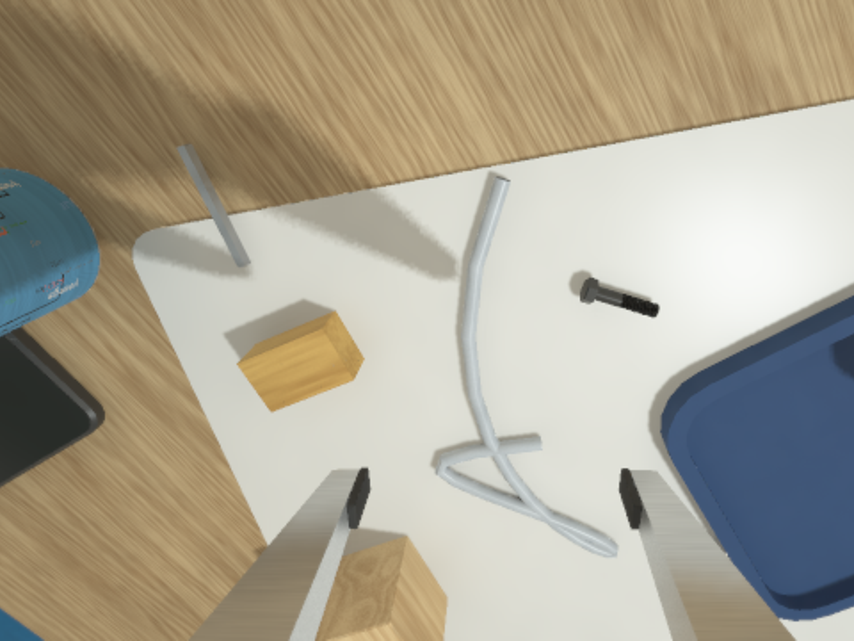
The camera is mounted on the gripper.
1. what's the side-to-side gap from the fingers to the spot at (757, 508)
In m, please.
right: 0.125 meters
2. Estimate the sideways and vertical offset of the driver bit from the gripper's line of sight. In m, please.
left: 0.103 meters; up: 0.056 meters
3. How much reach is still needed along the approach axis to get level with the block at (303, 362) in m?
~0.073 meters
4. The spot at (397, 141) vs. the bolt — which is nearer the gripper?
the bolt
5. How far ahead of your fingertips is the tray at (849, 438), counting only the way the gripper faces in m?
~0.088 meters
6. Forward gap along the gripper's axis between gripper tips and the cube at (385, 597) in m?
~0.059 meters
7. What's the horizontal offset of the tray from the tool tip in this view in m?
right: 0.159 meters
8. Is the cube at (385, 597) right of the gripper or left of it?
left
